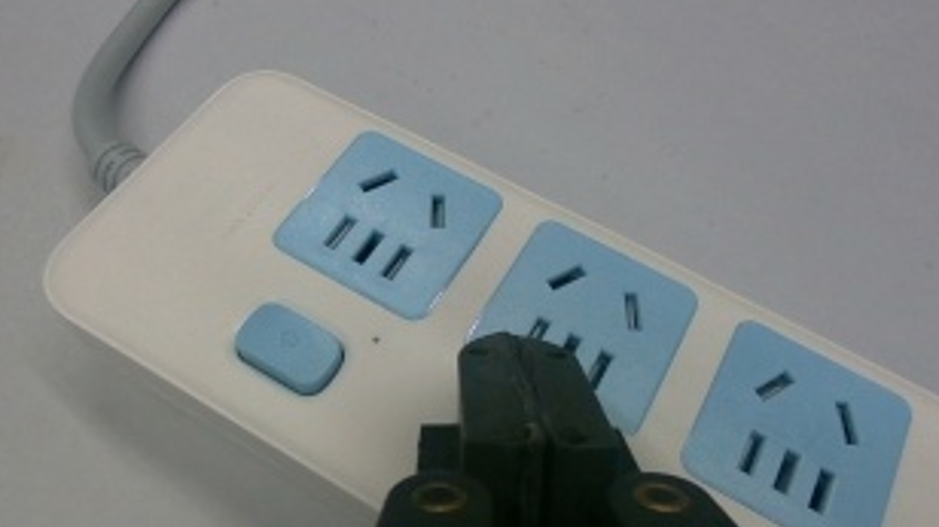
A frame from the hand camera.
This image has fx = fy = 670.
Operator: A scanner reads this picture one horizontal line at a time, beginning with the bottom line. Which of the power strip or the blue button at x=285, y=345 does it reach first?
Robot: The blue button
Operator: Of the right or left border of the picture, which does the power strip sit away from?
Robot: Right
Operator: If you swept your gaze across the photo from one side edge to the other, which edge, right or left, should you start from to reach the power strip as late as possible?
Robot: Right
